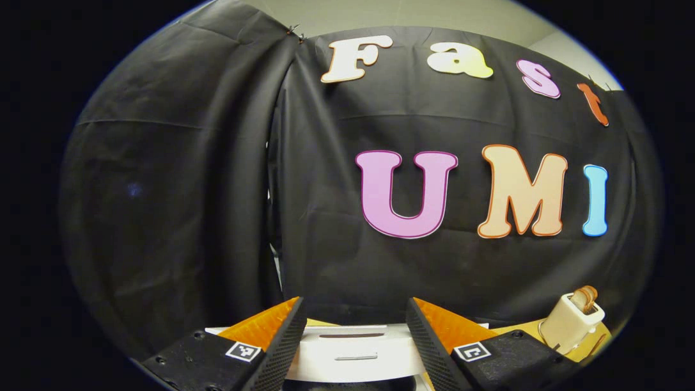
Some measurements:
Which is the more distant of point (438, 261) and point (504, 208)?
Probably point (438, 261).
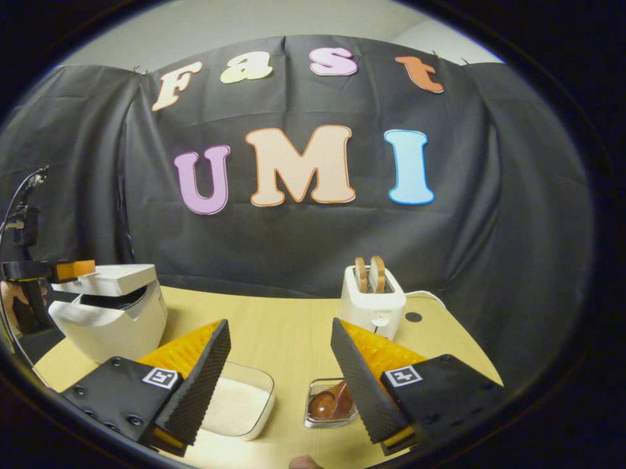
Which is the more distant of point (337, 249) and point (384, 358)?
Probably point (337, 249).
